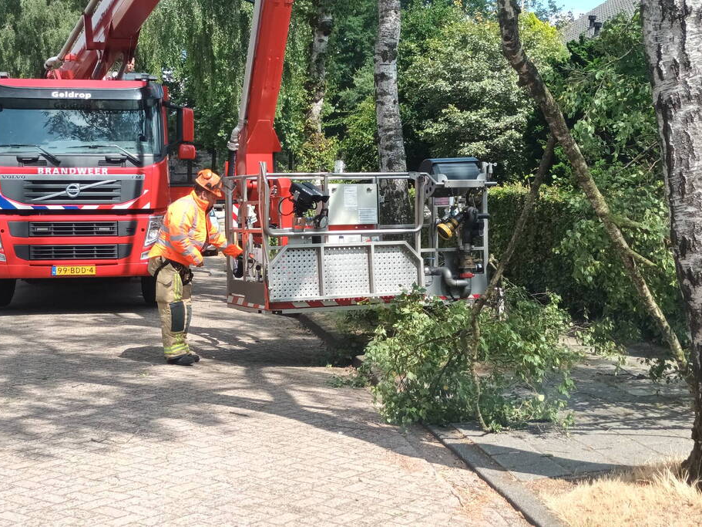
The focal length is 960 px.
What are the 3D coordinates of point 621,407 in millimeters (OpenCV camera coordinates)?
(1901, 1007, 6745)

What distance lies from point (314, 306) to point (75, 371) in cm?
213

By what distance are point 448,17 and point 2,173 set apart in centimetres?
3187

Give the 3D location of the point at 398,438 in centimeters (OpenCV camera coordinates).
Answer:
(30, 112, 613)

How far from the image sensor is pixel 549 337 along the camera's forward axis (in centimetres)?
642

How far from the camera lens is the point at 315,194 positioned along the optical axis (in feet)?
27.6

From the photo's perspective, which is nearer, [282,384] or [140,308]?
[282,384]

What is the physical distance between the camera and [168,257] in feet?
28.5

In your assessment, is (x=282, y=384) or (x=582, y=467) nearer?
(x=582, y=467)

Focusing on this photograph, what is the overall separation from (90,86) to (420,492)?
9061 mm

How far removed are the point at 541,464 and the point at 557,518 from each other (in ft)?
2.93

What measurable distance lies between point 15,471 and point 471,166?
5037 mm

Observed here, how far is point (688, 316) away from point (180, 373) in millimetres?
4849

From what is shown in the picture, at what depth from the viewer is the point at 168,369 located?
836cm

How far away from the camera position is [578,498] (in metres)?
4.61

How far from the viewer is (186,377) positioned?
8.03 metres

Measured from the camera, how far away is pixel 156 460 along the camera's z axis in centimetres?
548

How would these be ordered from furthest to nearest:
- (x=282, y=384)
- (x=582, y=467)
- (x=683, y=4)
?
(x=282, y=384) → (x=582, y=467) → (x=683, y=4)

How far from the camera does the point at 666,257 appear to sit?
6.55 metres

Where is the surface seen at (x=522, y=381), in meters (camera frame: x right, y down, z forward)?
(1.14, 0.78, 6.35)

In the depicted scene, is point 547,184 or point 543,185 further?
point 547,184

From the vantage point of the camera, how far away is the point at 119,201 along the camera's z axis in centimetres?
1215

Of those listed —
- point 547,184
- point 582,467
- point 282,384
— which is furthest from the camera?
point 547,184
